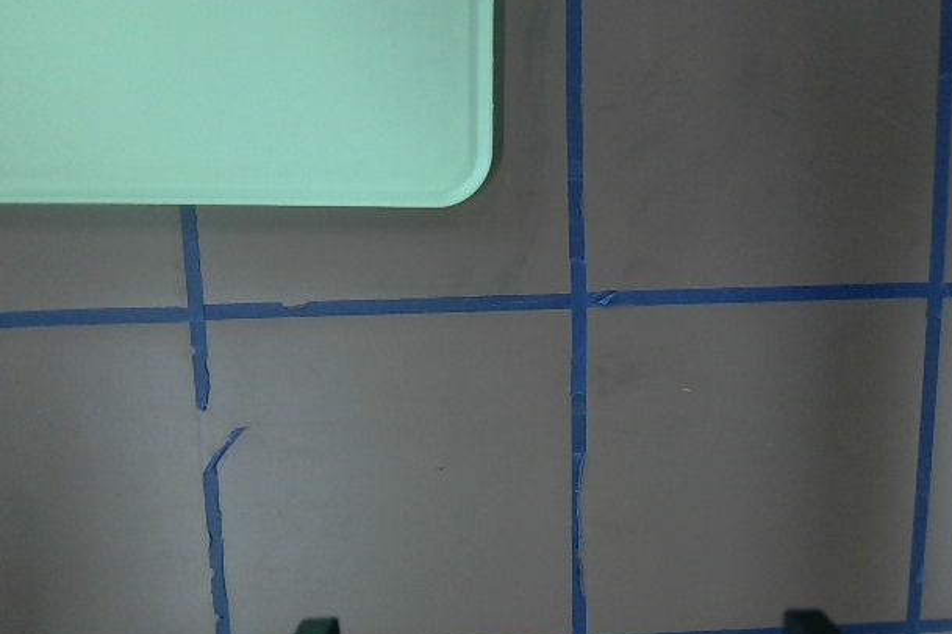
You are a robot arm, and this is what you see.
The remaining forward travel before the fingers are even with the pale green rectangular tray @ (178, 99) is 29.8 centimetres.
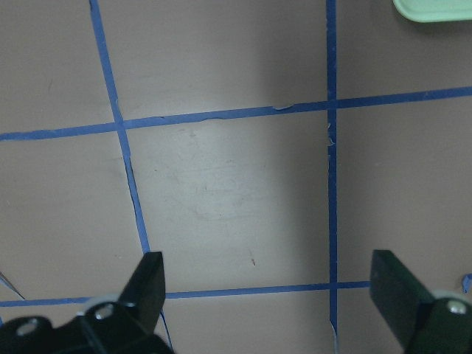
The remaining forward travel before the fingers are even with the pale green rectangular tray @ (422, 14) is 22.3 centimetres.
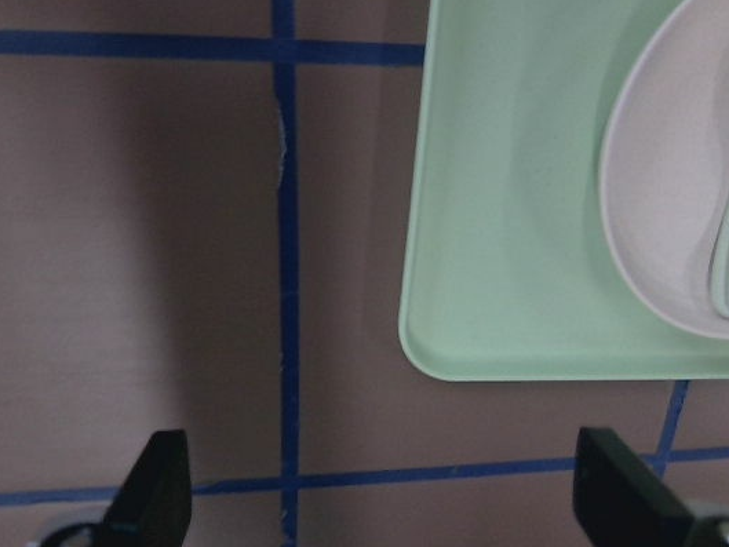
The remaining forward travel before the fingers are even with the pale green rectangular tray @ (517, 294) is 19.8 centimetres.
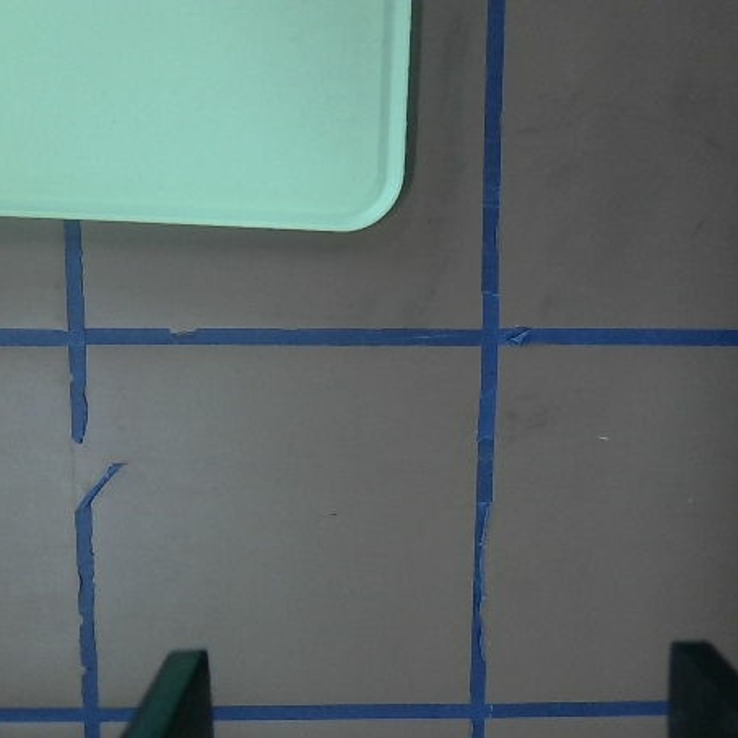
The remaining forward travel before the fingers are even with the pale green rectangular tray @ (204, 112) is 28.7 centimetres.
